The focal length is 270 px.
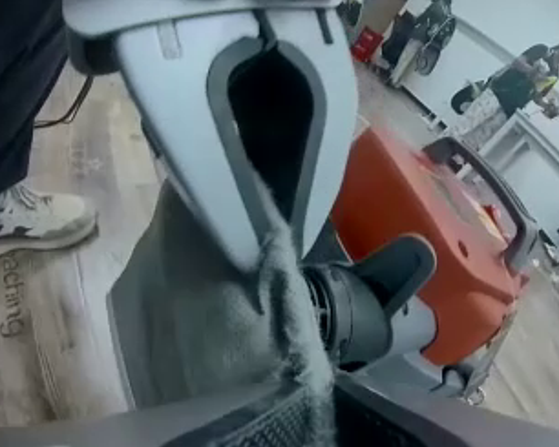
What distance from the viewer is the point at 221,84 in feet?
0.299

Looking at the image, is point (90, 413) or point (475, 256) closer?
point (475, 256)

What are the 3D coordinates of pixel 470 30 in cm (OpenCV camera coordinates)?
(276.2, -304.3, 312.6)

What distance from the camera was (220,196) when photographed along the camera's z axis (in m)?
0.097

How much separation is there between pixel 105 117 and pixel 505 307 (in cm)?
95.4

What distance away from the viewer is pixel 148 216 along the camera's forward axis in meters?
0.591

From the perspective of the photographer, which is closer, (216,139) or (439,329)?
(216,139)

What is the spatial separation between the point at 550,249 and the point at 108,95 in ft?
13.633

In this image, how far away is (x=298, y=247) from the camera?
0.390 ft

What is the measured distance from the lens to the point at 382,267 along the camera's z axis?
0.445 feet

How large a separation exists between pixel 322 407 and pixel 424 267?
80 mm

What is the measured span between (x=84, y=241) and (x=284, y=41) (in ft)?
1.802

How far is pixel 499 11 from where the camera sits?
2.710 meters

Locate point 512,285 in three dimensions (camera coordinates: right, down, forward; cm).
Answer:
(17.5, 4.6, 16.1)

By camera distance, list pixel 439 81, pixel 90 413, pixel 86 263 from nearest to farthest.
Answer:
pixel 90 413, pixel 86 263, pixel 439 81

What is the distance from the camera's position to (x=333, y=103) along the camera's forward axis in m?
0.115

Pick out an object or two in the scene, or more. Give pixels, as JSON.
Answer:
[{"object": "bag", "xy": [176, 305]}, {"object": "shoe", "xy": [17, 221]}]

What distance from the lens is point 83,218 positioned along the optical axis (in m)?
0.472
